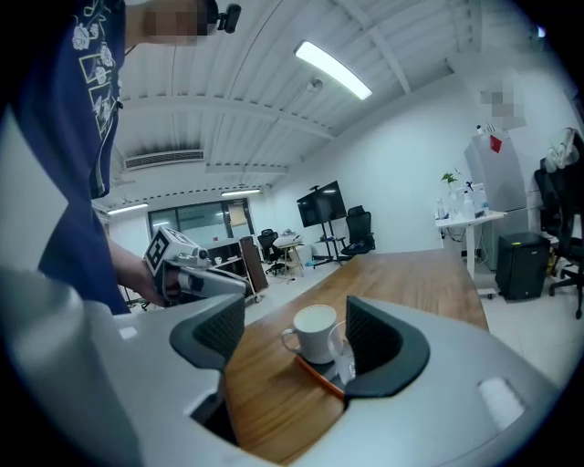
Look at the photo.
more distant: the spot at x=286, y=113 or the spot at x=198, y=182: The spot at x=198, y=182.
camera range to the spot at x=256, y=255: 2.10m.
the spot at x=245, y=162 camera depth: 3.29m.
the spot at x=220, y=230 depth: 4.26m.
distance from camera to the spot at x=312, y=328: 0.21m.
the spot at x=218, y=221 depth from viewpoint: 4.27m.
est. distance the spot at x=198, y=182 to the spot at x=220, y=230: 1.65m.
